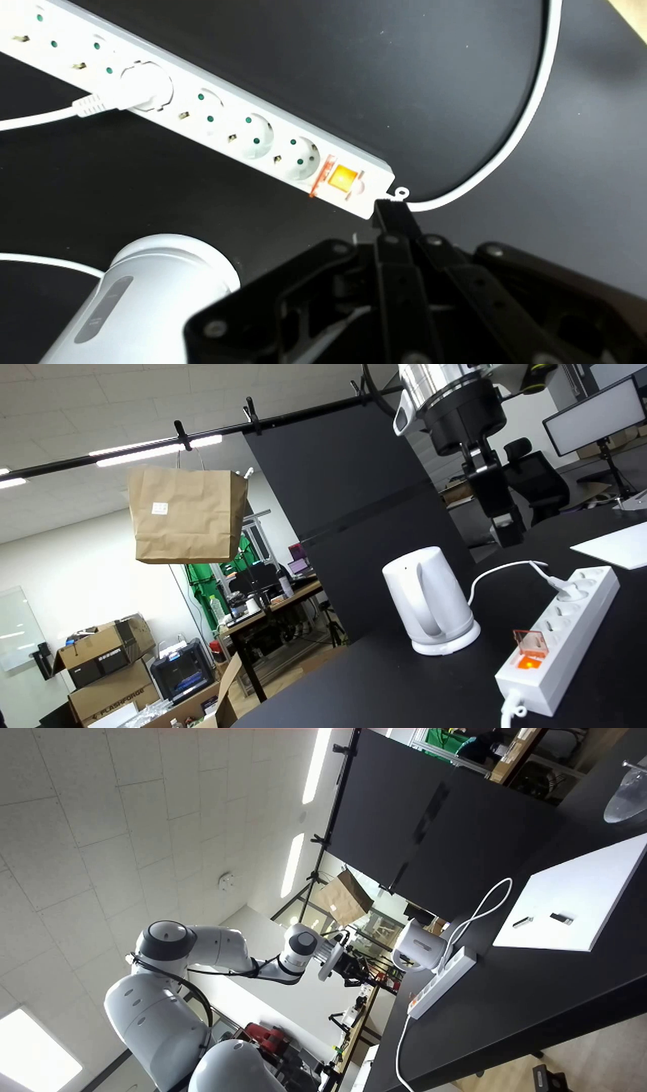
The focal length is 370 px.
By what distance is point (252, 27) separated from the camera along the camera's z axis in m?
0.308

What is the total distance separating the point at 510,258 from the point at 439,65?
0.251 meters

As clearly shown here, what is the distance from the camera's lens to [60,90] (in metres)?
0.317

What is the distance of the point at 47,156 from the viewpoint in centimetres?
33.8

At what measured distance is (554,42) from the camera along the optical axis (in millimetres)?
322

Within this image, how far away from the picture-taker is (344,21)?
12.20 inches

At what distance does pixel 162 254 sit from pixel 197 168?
0.284 ft

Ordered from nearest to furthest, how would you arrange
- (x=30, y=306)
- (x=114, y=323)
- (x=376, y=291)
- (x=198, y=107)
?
(x=376, y=291) → (x=114, y=323) → (x=198, y=107) → (x=30, y=306)

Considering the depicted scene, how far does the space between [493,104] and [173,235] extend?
0.334 m

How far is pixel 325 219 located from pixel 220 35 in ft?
0.642

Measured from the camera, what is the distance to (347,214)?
0.377 m

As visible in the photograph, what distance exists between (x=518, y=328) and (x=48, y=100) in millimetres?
382

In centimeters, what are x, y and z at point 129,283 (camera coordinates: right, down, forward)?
(-16.0, 8.2, 30.4)

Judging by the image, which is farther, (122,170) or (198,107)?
(122,170)

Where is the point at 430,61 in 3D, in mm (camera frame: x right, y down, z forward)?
(93, -108, 326)

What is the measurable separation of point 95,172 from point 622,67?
0.494 m

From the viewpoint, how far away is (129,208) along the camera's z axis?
0.362m

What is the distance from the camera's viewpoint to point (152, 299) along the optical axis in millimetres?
292

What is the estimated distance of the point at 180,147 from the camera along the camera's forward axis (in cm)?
34.2

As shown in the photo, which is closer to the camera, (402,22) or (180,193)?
(402,22)

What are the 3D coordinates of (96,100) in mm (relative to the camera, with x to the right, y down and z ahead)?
(-164, -60, 267)

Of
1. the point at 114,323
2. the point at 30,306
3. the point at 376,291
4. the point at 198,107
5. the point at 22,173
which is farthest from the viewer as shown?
the point at 30,306
